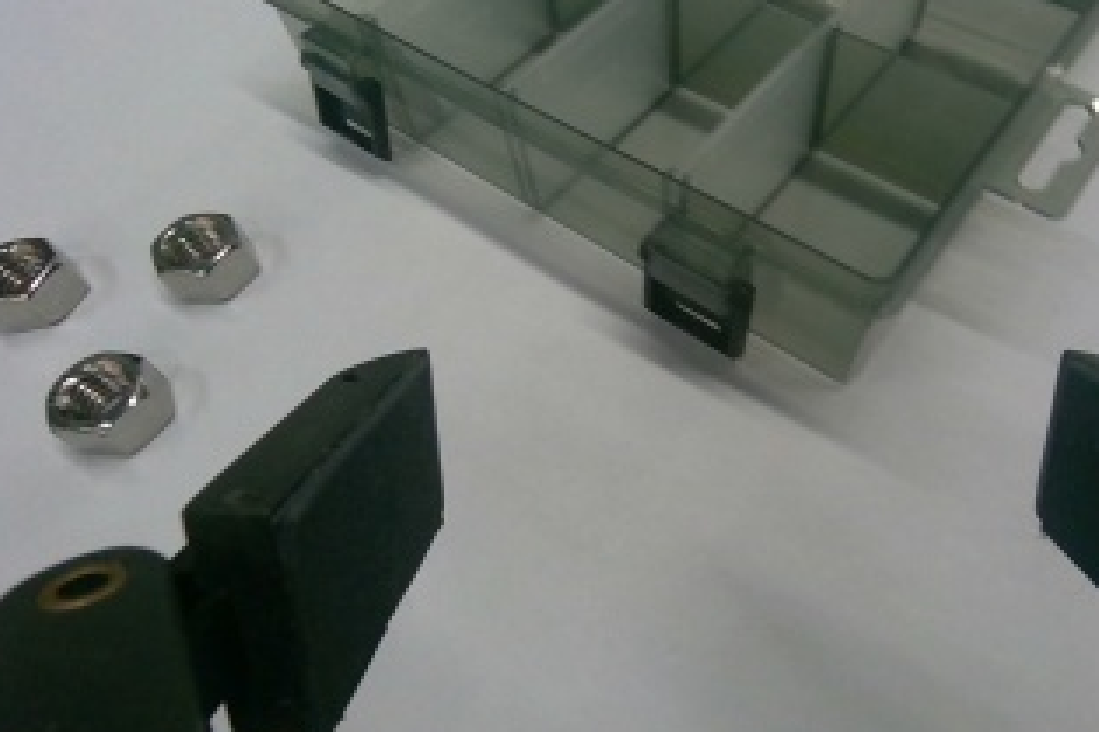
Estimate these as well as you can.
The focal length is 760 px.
How wide do my fingers need to spread to hold the silver metal nut near 208,264?
That'd be about 2.3 centimetres.
From this vantage point, how far off is the silver metal nut near 208,264?
Approximately 18.8 centimetres.
